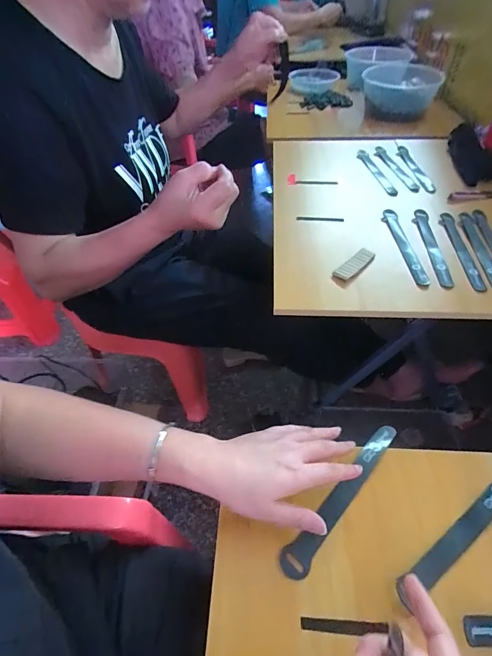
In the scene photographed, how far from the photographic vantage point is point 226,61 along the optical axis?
0.895 metres

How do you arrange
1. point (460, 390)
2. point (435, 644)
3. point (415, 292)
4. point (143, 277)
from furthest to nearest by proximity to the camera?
point (460, 390)
point (143, 277)
point (415, 292)
point (435, 644)

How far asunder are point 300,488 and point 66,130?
2.041 feet

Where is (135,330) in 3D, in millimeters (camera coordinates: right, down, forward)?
(-226, 4, 731)

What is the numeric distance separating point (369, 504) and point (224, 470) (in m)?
0.156

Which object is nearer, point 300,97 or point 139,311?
point 139,311

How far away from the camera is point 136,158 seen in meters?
0.647

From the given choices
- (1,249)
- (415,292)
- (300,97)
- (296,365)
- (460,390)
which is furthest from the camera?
(300,97)

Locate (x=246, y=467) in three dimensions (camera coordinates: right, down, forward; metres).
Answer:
(0.000, 0.122, 0.313)

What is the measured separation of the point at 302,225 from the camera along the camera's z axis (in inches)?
27.03

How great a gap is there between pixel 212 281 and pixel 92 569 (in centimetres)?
47.5

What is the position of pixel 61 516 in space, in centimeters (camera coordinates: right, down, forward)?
(-18.9, 19.2, 36.3)

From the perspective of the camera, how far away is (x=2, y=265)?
3.857ft

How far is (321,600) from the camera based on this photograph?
30.7cm

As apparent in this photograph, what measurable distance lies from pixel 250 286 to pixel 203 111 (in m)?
0.735

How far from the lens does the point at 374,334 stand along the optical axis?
74.3 cm

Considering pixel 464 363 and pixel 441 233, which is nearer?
pixel 441 233

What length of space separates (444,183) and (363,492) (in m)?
0.981

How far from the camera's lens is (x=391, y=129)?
131.0cm

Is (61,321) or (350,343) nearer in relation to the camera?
(350,343)

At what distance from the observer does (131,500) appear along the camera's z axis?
0.392 meters

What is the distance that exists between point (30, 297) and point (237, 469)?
122.4 centimetres

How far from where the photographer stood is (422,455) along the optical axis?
39.0 cm
